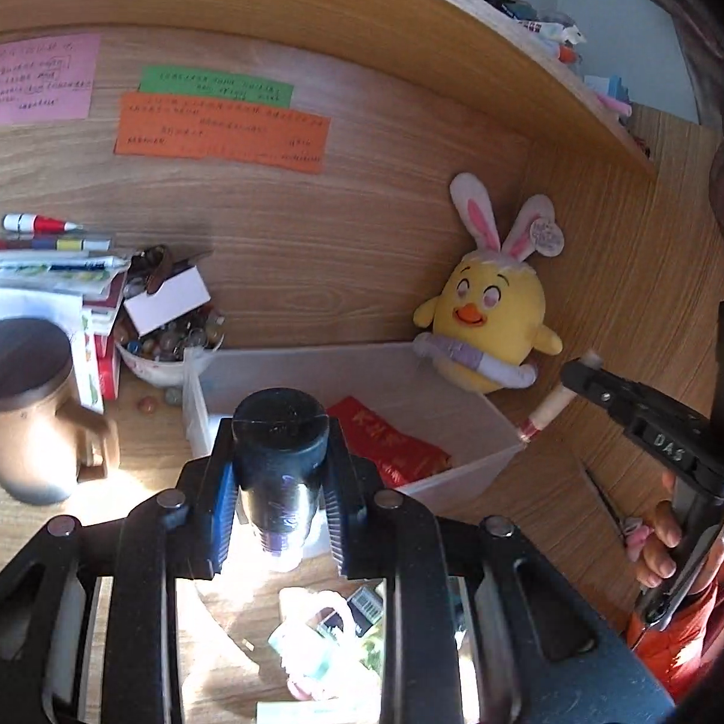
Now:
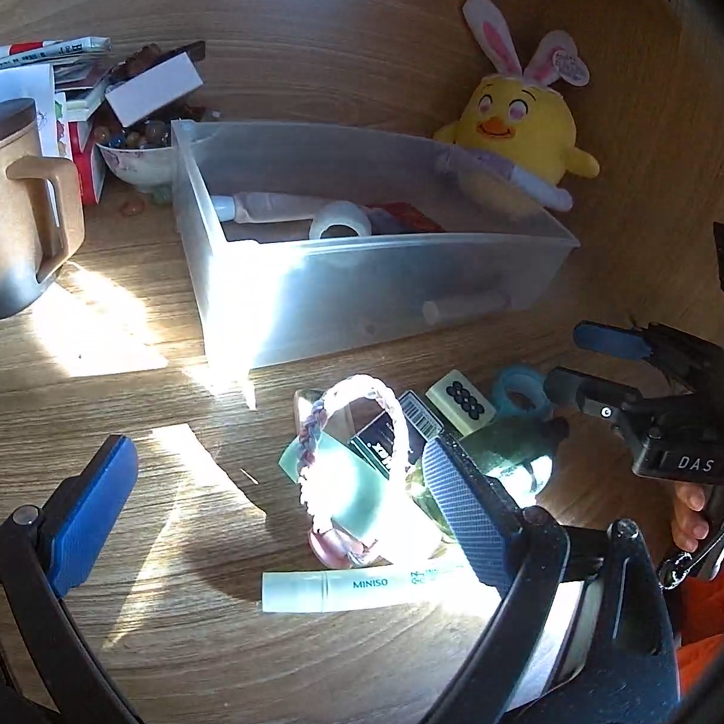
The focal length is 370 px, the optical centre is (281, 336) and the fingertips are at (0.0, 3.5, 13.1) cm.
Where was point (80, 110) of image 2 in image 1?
[104, 324]
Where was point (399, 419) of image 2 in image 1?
[347, 618]
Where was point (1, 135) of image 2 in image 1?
[51, 389]
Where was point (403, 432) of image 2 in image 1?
[350, 625]
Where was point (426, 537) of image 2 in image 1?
[365, 684]
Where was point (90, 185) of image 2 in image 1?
[111, 383]
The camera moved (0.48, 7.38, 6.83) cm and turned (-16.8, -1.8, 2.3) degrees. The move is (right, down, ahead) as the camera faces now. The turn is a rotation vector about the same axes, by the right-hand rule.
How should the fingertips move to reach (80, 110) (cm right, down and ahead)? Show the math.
In image 1: (104, 324)
Lens distortion: too large to triangulate
Depth ≈ 19.2 cm
Right of the camera ≈ -13.9 cm
Down from the camera ≈ -15.6 cm
Offset = (right, down, depth) − fingertips = (-13.9, -15.6, 19.2) − (0.0, 3.5, 13.1) = (-13.9, -19.1, 6.1) cm
Would the fingertips close on that exact spot? no
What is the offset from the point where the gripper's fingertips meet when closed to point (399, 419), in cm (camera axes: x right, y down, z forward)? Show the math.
In image 1: (347, 618)
Lens distortion: too large to triangulate
Depth ≈ 13.1 cm
Right of the camera ≈ 4.4 cm
Down from the camera ≈ 3.1 cm
Offset = (right, down, depth) − fingertips = (4.4, 3.1, 13.1) − (0.0, 3.5, 13.1) = (4.4, -0.4, 0.0) cm
Would the fingertips close on that exact spot? maybe
